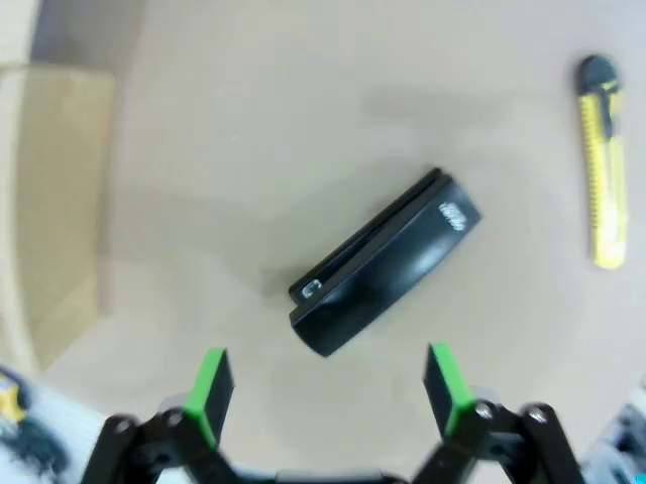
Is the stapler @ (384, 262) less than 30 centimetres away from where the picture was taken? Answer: yes
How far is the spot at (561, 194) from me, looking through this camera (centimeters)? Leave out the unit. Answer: 20.0
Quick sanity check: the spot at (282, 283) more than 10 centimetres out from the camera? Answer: yes
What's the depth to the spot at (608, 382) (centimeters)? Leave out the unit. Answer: 24.5
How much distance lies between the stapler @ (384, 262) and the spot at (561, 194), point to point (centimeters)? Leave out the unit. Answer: 13.3
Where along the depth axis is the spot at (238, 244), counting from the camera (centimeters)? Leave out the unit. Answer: 22.2
